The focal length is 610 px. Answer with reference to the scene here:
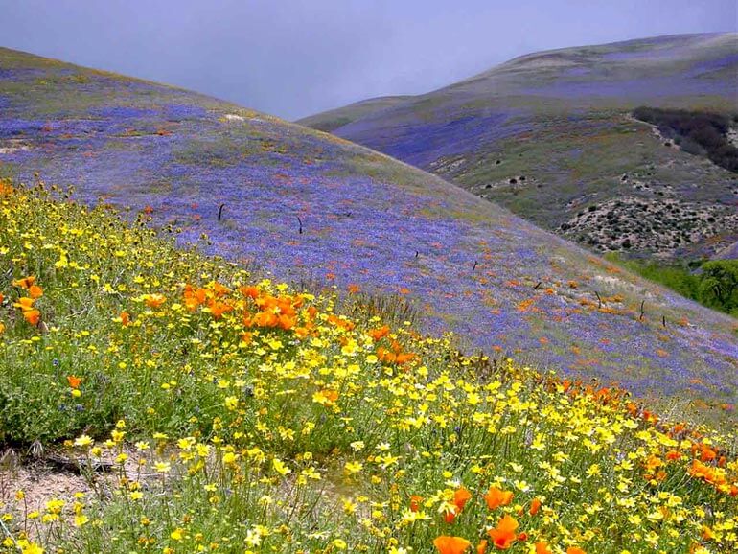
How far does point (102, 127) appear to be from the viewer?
2867cm

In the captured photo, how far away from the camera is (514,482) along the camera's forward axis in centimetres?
349

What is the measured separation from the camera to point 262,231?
59.2 ft

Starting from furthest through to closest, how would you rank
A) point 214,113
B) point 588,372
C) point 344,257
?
1. point 214,113
2. point 344,257
3. point 588,372

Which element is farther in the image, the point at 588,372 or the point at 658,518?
the point at 588,372

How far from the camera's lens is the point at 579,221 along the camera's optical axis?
4447 centimetres

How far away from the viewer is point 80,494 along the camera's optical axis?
2586 mm

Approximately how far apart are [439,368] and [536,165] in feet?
166

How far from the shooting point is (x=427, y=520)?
303 cm

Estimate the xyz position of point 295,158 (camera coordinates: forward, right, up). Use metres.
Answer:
(28.05, -3.38, 5.45)

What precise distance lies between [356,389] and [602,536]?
1.77 metres

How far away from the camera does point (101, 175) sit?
71.6ft

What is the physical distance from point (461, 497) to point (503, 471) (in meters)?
1.43

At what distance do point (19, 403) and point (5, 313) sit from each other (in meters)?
1.61

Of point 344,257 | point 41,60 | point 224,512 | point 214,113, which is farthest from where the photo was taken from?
point 41,60

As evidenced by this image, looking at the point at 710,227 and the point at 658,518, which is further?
the point at 710,227

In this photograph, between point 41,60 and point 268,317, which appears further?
point 41,60

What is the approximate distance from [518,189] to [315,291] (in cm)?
4358

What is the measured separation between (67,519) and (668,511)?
136 inches

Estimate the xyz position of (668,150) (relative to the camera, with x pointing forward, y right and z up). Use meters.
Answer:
(52.91, 26.01, 11.03)

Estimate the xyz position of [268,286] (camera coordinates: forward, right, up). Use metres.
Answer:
(6.40, -1.05, -0.10)

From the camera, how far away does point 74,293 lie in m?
5.31

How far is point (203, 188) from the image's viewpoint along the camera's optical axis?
71.1ft
